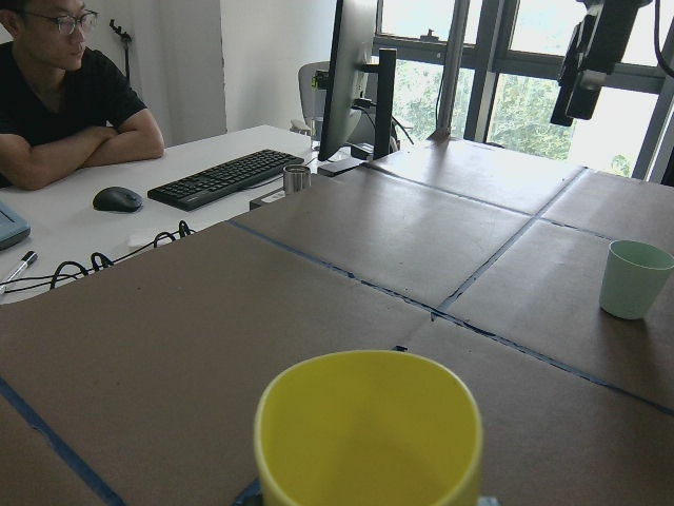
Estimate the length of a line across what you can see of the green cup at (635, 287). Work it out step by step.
True span ≈ 9.8 cm
Edges: (630, 318), (643, 244)
Span in the image = sqrt((643 - 630)^2 + (318 - 244)^2) = 75 px
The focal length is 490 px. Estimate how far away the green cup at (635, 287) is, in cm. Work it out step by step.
Depth = focal length * true span / span in the image = 490 * 9.8 / 75 = 64.0 cm
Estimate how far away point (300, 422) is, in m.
0.171
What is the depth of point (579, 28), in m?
0.436
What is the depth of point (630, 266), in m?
0.590
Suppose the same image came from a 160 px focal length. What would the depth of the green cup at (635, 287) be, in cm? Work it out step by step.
Depth = focal length * true span / span in the image = 160 * 9.8 / 75 = 20.9 cm
